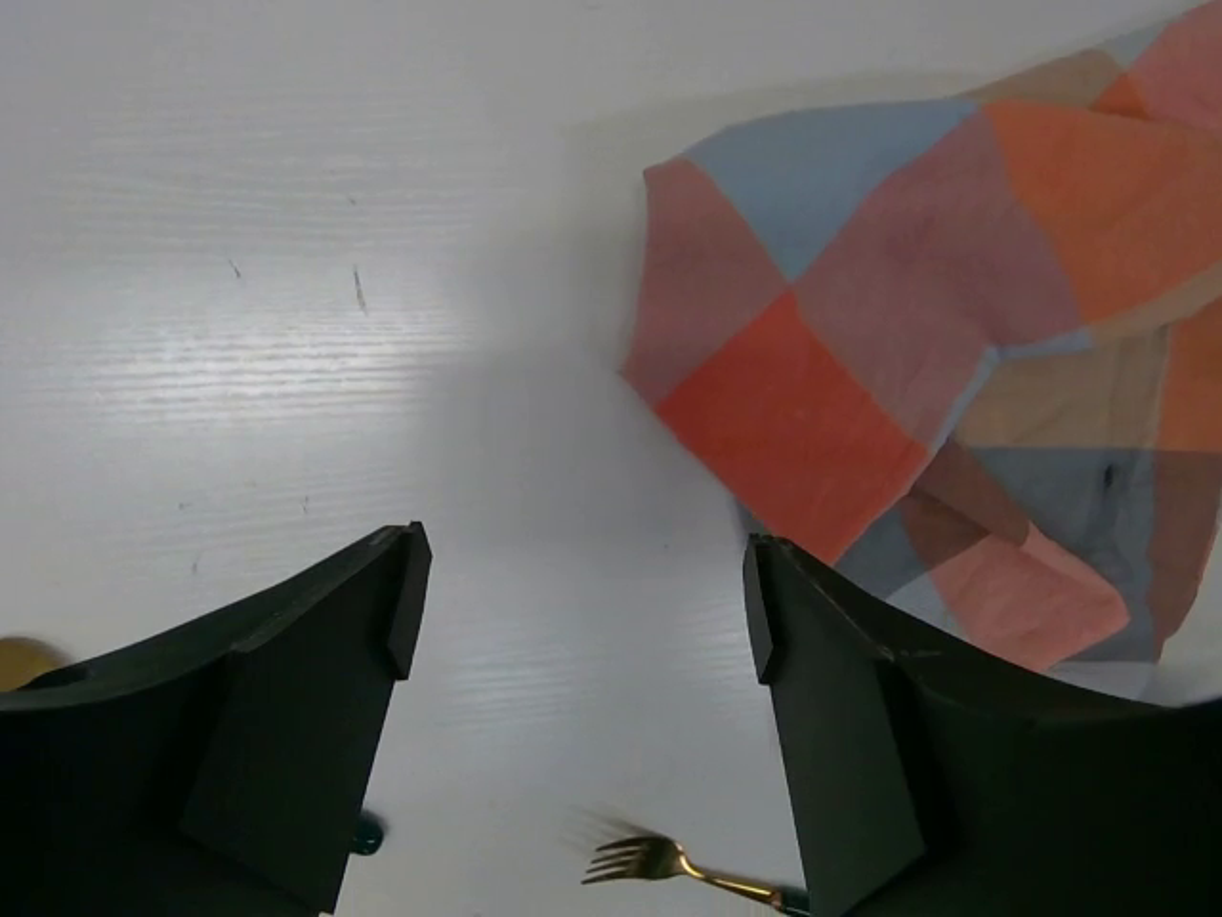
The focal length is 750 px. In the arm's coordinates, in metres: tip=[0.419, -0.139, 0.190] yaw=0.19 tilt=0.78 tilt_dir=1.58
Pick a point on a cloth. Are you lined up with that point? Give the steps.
Cloth: at (930, 319)
Going straight down, the gripper lands at: (526, 457)
Error right in the picture ≈ 0.171 m
Error up in the picture ≈ 0.060 m
Picture right, in the arm's axes = (cos(yaw), sin(yaw)) = (cos(0.19), sin(0.19)) = (0.982, 0.189)
Picture up, in the arm's axes = (-sin(yaw), cos(yaw)) = (-0.189, 0.982)
Move = error right * picture right + error up * picture up = 0.171 * (0.982, 0.189) + 0.060 * (-0.189, 0.982) = (0.157, 0.091) m
New position = tip + move = (0.419, -0.139) + (0.157, 0.091) = (0.576, -0.048) m
Length of the move = sqrt(0.157^2 + 0.091^2) = 0.181 m
Lined up (within 0.02 m)? 0.181 >= 0.02, so no
